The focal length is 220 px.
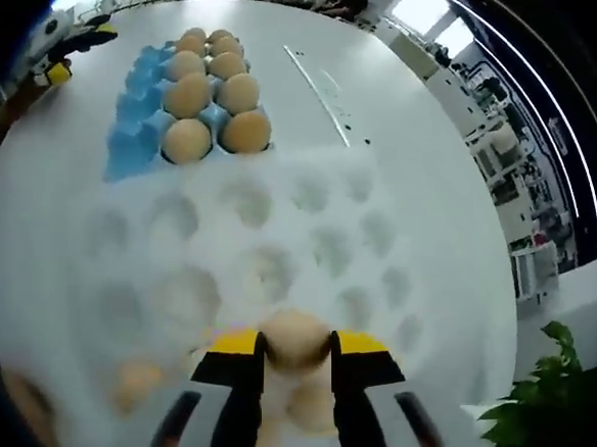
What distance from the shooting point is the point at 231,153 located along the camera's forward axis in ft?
0.508

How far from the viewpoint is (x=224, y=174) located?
14.7 centimetres

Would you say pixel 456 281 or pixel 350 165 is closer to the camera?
pixel 350 165

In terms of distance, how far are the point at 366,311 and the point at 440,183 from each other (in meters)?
0.311

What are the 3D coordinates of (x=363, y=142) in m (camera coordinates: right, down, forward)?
(0.088, -0.112, 0.271)

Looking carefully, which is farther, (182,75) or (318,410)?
(182,75)

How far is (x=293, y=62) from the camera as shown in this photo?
292mm

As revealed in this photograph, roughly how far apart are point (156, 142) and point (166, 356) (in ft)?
0.508

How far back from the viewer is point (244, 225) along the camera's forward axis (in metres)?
0.143

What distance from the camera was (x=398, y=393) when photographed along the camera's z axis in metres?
0.050

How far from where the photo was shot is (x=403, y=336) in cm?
16.3

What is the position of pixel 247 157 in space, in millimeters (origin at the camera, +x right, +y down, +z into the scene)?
(-39, -51, 157)

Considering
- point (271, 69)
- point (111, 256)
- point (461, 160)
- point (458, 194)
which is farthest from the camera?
point (461, 160)

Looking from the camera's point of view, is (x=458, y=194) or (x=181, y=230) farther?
(x=458, y=194)

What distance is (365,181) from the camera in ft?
0.658

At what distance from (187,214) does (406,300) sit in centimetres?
19.8

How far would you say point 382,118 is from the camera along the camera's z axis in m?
0.323

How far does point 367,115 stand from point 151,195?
31.9cm

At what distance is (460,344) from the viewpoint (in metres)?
0.234

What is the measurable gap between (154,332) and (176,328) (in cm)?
1.5

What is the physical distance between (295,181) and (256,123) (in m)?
0.056

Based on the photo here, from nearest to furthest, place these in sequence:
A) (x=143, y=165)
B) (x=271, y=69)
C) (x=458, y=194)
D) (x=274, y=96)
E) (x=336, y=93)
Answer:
1. (x=143, y=165)
2. (x=274, y=96)
3. (x=271, y=69)
4. (x=336, y=93)
5. (x=458, y=194)

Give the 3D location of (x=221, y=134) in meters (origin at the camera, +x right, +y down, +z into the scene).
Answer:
(-0.063, -0.074, 0.159)
